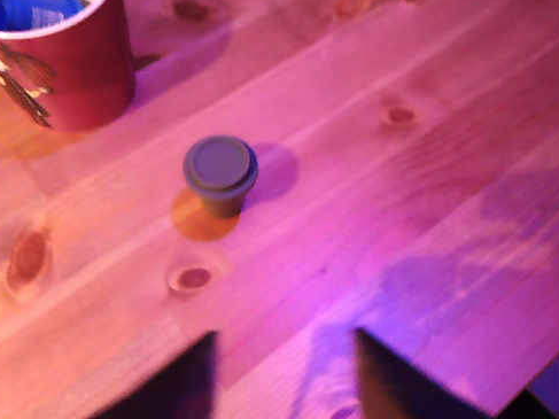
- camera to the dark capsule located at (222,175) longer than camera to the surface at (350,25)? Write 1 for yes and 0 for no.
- 0
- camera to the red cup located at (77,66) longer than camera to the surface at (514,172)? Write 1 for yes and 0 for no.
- 0
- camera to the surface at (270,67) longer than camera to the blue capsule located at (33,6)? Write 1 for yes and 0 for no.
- 1
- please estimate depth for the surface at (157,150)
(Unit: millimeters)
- 295 millimeters, roughly.
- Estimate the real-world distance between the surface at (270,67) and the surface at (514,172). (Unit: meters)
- approx 0.158 meters
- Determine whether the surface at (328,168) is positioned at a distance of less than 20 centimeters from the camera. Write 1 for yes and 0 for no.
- 0
